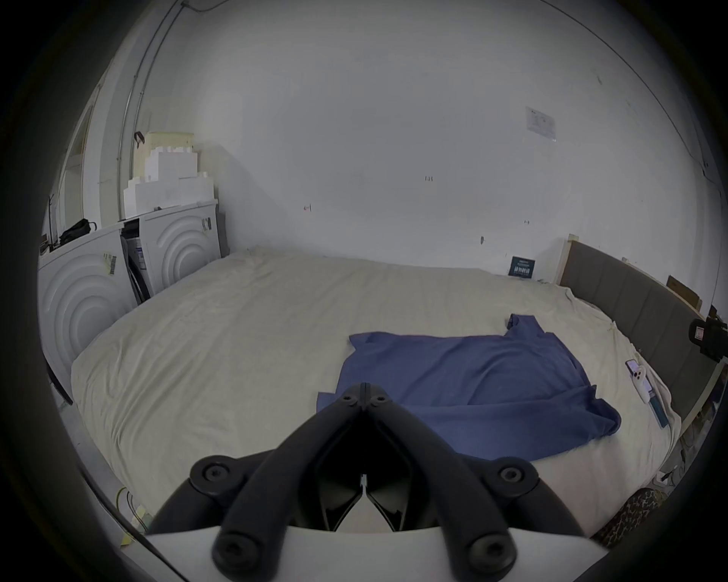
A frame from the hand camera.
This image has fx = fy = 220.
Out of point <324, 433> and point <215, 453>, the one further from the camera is point <215, 453>.
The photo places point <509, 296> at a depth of seventy-nine centimetres.
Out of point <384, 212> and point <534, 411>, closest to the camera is point <534, 411>.
